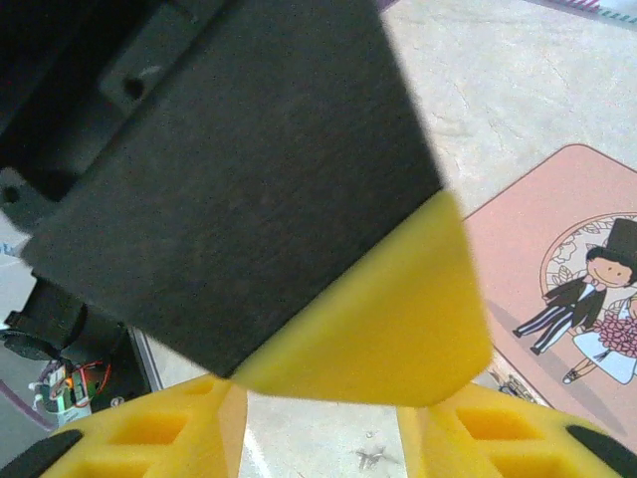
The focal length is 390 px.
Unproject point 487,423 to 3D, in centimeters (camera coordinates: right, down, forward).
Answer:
(3.2, 3.4, 7.2)

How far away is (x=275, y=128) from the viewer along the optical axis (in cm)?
4.3

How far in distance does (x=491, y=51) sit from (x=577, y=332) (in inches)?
17.35

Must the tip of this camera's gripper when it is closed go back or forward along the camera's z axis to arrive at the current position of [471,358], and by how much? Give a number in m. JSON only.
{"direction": "back", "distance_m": 0.035}

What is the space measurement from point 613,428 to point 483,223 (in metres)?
0.16

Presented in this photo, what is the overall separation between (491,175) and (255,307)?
44.7 cm

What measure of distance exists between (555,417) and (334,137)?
62 mm

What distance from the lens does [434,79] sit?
550 millimetres

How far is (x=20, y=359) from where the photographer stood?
1.767 ft

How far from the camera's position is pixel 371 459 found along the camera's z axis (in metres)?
0.33

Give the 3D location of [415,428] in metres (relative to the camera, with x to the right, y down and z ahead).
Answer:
(0.020, 0.038, 0.077)

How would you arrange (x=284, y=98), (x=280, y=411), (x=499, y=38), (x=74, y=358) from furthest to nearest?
(x=499, y=38) → (x=74, y=358) → (x=280, y=411) → (x=284, y=98)

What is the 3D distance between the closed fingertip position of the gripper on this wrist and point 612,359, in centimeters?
23.7

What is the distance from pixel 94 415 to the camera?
0.07 m

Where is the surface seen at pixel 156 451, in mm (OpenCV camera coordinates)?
(-24, 32, 60)

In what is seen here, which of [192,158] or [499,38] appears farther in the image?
[499,38]

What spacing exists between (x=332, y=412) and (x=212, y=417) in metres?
0.32

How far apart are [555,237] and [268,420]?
0.30 m

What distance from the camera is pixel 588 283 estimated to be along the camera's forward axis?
0.872 feet

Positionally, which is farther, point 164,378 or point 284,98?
point 164,378

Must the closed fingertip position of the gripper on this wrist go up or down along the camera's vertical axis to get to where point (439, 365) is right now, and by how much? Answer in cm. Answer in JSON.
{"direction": "up", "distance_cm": 1.7}

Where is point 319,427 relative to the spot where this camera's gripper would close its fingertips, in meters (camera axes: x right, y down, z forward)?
(0.004, 0.137, 0.265)

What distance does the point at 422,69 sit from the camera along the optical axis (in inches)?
22.44

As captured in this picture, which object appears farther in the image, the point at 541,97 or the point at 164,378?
the point at 541,97

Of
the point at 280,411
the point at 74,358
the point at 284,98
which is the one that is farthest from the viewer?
the point at 74,358

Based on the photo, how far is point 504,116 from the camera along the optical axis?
1.557 ft

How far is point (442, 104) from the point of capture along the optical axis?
1.705 feet
